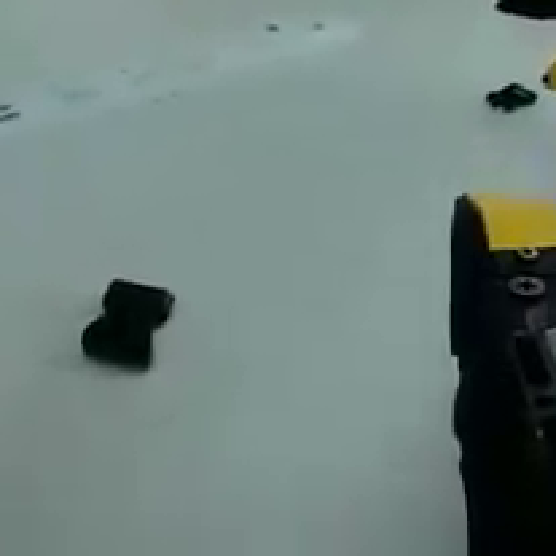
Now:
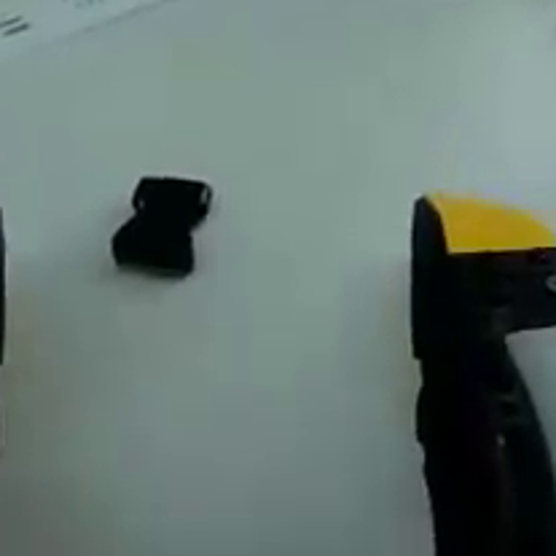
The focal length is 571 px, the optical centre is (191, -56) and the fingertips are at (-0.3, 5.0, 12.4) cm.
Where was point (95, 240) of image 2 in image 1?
[67, 330]
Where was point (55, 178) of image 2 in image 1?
[34, 269]
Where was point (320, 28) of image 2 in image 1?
[296, 144]
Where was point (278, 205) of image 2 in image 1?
[234, 315]
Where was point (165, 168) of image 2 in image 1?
[135, 275]
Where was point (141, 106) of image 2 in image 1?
[117, 208]
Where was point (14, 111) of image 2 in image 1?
out of view
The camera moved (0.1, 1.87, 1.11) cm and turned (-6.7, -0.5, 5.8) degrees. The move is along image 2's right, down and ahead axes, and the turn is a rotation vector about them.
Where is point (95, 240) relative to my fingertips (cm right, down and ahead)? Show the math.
In image 1: (67, 330)
Lens distortion: too large to triangulate
Depth ~ 12.9 cm
Right of the camera ~ -2.4 cm
Down from the camera ~ 7.5 cm
Offset = (right, down, depth) - fingertips = (-2.4, 7.5, 12.9) - (-0.3, 5.0, 12.4) = (-2.1, 2.5, 0.5) cm
Is that point where the fingertips would close? no
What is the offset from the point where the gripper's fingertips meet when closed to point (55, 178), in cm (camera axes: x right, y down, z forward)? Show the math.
In image 1: (34, 269)
Lens distortion: too large to triangulate
Depth ~ 15.3 cm
Right of the camera ~ -4.0 cm
Down from the camera ~ 6.8 cm
Offset = (right, down, depth) - fingertips = (-4.0, 6.8, 15.3) - (-0.3, 5.0, 12.4) = (-3.7, 1.8, 2.9) cm
Is that point where the fingertips would close? no
